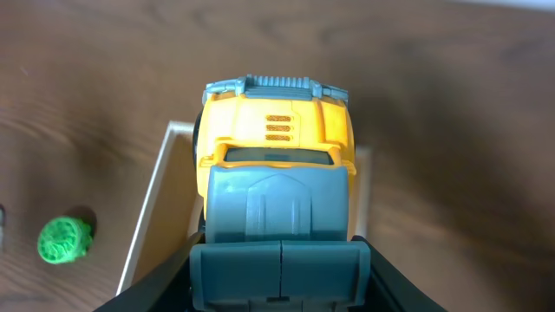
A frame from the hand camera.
Of the two, point (x=58, y=106) and point (x=300, y=242), the farther is point (x=58, y=106).
The range from the camera to point (x=428, y=78) is 0.36 meters.
The distance between the lens and point (x=368, y=125) is 0.35 meters.
The depth of point (x=141, y=198) is 0.35 meters.
Seen from the camera, point (x=103, y=249) lies at a depth of 0.34 meters.
